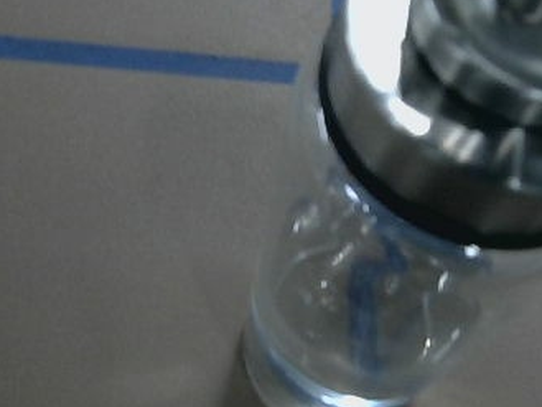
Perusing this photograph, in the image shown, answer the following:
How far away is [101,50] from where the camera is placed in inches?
11.48

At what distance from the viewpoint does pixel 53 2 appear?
29.8cm

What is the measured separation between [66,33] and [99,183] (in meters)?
0.063

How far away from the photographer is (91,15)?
0.976 ft

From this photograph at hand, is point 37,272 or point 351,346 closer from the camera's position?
point 351,346

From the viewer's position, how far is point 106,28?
0.970 ft

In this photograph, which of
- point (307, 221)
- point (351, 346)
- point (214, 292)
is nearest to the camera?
point (307, 221)

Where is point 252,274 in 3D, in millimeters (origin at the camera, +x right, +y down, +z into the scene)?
(-6, 24, 261)

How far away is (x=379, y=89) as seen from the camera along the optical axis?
106mm

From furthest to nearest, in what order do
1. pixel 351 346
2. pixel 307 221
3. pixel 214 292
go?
pixel 214 292 > pixel 351 346 > pixel 307 221

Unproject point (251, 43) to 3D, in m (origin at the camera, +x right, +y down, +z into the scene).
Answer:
(-0.007, -0.062, 0.301)

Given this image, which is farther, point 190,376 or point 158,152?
point 158,152

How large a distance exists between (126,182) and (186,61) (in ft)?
0.181

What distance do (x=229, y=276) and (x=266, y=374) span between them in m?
0.045

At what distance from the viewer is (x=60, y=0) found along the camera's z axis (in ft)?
0.980

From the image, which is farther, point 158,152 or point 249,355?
point 158,152

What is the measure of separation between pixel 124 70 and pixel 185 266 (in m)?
0.080

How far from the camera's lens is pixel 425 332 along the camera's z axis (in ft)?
0.522

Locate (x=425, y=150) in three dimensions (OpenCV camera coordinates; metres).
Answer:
(0.022, -0.007, 0.106)

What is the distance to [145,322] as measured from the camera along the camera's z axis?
25.0cm

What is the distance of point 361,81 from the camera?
0.107m
